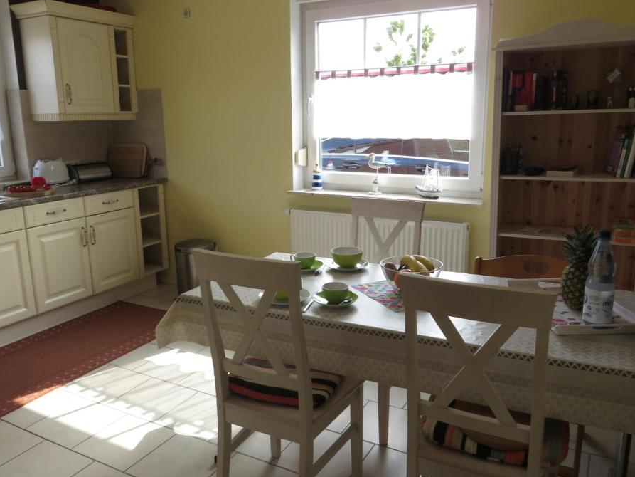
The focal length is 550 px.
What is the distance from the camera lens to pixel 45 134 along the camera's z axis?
405cm

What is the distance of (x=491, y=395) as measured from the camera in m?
1.41

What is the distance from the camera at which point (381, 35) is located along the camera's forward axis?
352cm

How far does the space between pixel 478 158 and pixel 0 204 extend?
9.31 ft

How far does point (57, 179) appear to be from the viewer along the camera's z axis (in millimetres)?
3898

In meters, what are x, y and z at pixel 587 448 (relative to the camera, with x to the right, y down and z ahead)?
(1.10, 0.86, 2.29)

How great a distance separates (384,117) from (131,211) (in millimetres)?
1987

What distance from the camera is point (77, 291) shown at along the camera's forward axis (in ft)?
12.3

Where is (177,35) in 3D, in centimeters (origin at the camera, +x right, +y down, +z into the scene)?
(-104, -150, 408)

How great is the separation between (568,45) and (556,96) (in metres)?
0.25

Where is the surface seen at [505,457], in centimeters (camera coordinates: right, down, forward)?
(50, 59, 150)

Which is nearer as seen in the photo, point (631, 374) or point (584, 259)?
point (631, 374)

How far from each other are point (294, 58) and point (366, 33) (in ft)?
1.66

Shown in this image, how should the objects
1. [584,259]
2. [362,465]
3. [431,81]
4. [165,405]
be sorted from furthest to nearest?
[431,81] > [165,405] > [362,465] > [584,259]

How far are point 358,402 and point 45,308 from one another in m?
2.43

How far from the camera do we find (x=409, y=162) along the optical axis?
11.9 feet

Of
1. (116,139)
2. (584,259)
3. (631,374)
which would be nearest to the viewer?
(631,374)

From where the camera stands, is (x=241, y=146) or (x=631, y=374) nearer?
(x=631, y=374)

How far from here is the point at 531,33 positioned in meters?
2.94

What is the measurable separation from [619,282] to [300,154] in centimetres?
210

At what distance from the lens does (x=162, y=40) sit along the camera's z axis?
4.16 m

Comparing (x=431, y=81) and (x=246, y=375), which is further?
(x=431, y=81)

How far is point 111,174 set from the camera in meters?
4.47
